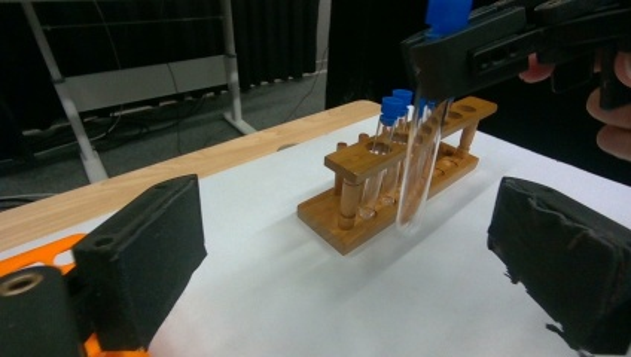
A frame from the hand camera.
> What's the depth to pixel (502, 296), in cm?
25.5cm
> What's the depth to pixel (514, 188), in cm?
8.1cm
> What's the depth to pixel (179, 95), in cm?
207.7cm
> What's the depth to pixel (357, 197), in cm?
27.3cm
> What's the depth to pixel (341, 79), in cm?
151.4cm
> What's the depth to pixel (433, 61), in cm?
12.8cm
